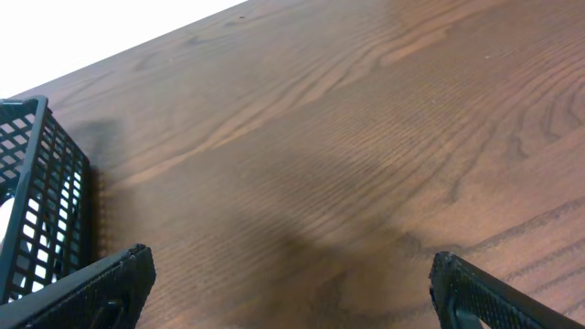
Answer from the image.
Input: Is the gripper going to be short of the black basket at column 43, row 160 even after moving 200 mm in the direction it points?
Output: No
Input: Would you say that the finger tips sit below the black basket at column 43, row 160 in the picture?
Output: Yes
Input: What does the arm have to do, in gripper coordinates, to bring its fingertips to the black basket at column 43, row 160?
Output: 205 mm to the left / 28 mm down / 149 mm forward
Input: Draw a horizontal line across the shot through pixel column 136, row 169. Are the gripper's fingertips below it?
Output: Yes
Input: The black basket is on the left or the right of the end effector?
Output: left
